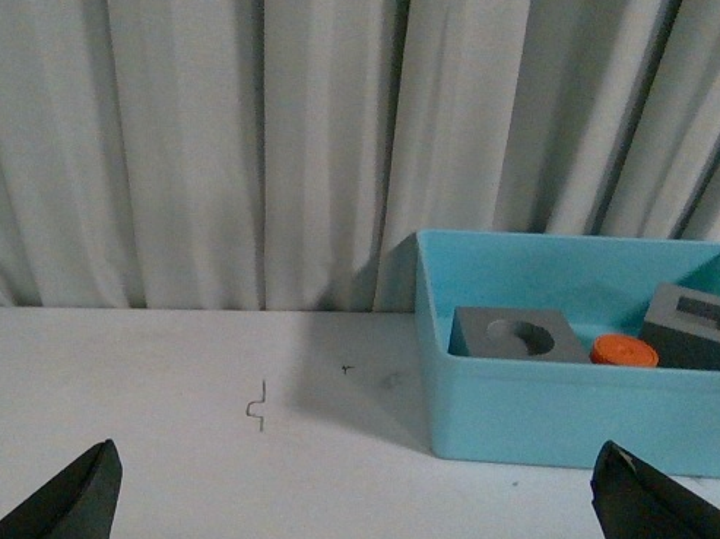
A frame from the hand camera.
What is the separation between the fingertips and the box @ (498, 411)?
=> The box @ (498, 411) is 353 mm away.
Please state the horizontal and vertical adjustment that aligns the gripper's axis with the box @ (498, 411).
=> Move 142 mm to the right and 195 mm down.
